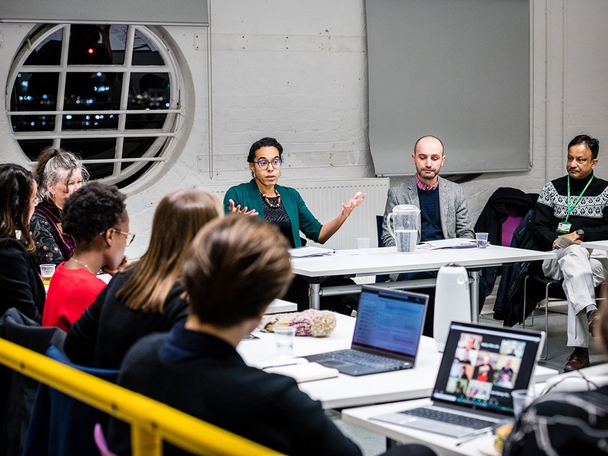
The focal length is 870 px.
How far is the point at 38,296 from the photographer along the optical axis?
3240mm

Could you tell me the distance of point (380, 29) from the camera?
6372 mm

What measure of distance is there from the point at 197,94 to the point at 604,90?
3495mm

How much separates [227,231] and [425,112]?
202 inches

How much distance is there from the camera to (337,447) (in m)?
1.61

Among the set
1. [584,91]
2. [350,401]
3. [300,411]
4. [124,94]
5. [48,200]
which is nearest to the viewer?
[300,411]

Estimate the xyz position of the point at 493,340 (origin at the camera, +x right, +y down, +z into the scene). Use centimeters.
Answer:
(46, 27, 212)

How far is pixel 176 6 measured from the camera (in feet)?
18.8

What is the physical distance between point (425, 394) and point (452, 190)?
129 inches

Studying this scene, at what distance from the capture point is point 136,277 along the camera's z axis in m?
2.18

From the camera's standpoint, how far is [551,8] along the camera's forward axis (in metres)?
6.96

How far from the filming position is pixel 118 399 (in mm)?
1539

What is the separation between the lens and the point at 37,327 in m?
2.35

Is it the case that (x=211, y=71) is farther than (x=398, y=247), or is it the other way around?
(x=211, y=71)

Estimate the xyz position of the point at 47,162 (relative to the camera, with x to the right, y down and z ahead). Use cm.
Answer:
(-134, -34, 454)

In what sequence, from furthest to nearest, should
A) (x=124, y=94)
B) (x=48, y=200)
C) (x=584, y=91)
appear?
(x=584, y=91), (x=124, y=94), (x=48, y=200)

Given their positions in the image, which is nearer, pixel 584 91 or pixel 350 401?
pixel 350 401

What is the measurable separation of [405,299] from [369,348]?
200mm

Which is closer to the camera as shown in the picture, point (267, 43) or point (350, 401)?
point (350, 401)

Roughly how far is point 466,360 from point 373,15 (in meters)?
4.59

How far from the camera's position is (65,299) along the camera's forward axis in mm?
2742

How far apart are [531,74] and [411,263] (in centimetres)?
322

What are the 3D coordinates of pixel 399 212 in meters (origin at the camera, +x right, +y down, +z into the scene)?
(0.55, -0.09, 4.99)
